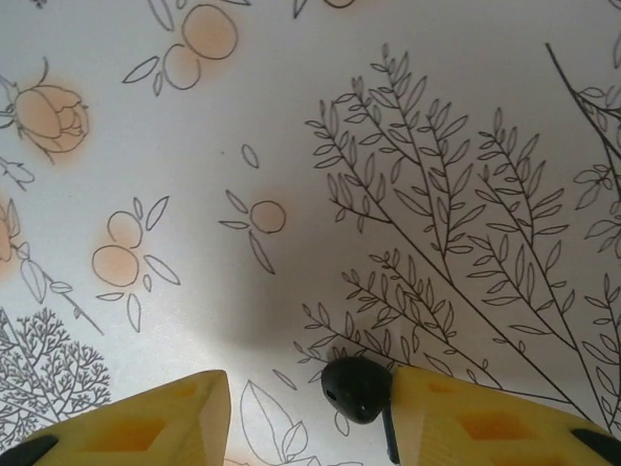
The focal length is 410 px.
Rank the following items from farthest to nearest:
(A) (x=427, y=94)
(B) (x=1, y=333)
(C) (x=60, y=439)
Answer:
(B) (x=1, y=333), (A) (x=427, y=94), (C) (x=60, y=439)

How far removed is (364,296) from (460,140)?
4.2cm

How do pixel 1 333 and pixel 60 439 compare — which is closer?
pixel 60 439

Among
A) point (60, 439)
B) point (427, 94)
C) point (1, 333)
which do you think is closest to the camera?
point (60, 439)

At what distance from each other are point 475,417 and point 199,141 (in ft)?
0.264

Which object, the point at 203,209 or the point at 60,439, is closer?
the point at 60,439

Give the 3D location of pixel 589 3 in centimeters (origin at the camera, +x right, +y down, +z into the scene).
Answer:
(5.6, -4.6, 8.2)

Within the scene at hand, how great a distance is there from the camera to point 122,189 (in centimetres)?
10.0

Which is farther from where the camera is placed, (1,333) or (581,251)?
(1,333)

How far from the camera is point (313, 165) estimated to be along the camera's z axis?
0.094 m

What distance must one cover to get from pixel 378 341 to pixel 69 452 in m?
0.067

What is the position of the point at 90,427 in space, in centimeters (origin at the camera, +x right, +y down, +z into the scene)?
(-3.6, 3.2, 6.6)

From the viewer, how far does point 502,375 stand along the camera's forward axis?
99 millimetres

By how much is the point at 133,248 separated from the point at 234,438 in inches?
2.28

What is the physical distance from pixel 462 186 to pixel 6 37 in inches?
4.42

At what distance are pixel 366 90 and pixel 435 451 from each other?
0.233 ft

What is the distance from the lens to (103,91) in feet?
0.313

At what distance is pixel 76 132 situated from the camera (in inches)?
3.86

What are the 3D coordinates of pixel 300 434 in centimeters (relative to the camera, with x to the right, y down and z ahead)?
(-0.3, 5.4, 10.9)

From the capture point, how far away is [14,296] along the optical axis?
10.9 centimetres

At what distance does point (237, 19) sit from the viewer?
8.9cm

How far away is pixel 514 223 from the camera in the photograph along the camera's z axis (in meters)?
0.092

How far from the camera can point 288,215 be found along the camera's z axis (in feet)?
0.318
